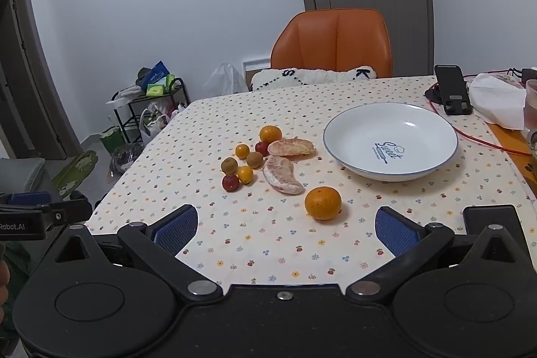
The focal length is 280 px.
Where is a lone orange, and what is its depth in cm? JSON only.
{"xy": [322, 202], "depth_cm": 30.8}
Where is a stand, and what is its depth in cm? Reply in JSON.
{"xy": [452, 94], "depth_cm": 48.7}
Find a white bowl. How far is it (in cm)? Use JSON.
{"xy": [391, 117], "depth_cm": 46.1}
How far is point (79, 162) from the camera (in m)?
2.126
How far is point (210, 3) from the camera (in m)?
1.718
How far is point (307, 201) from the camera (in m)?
0.319
